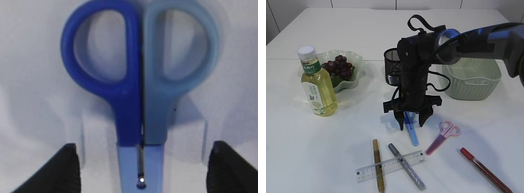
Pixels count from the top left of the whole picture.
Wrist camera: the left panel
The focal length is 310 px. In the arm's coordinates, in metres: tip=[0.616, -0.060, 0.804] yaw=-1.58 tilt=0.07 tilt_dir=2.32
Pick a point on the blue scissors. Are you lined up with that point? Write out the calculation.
Blue scissors: pixel (140, 72)
Where the gripper would land: (142, 150)
Gap right in the picture ≈ -0.001 m
Gap up in the picture ≈ 0.032 m
Picture right, in the arm's axes = (cos(yaw), sin(yaw)) = (cos(-1.58), sin(-1.58)) = (-0.009, -1.000)
Picture up, in the arm's axes = (-sin(yaw), cos(yaw)) = (1.000, -0.009)
Move = gap right * picture right + gap up * picture up = -0.001 * (-0.009, -1.000) + 0.032 * (1.000, -0.009) = (0.032, 0.001) m
Goal = tip + move = (0.616, -0.060) + (0.032, 0.001) = (0.648, -0.059) m
Distance to move = sqrt(0.032^2 + 0.001^2) = 0.032 m
Lined up (within 0.02 m)? 0.032 >= 0.02, so no
